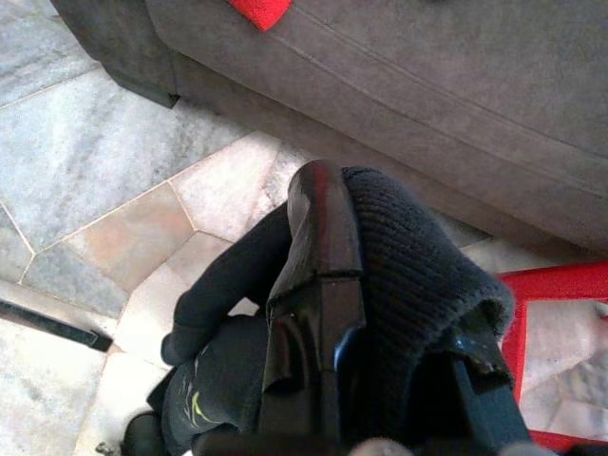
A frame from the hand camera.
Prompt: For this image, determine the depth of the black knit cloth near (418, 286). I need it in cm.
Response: 6.1 cm

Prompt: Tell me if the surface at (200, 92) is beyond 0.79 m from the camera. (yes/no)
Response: No

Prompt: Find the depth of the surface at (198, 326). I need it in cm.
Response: 16.3 cm

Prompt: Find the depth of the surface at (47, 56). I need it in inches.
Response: 30.0 in

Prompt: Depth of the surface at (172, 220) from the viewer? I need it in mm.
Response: 703 mm

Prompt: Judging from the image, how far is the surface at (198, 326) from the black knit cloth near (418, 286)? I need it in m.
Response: 0.124 m

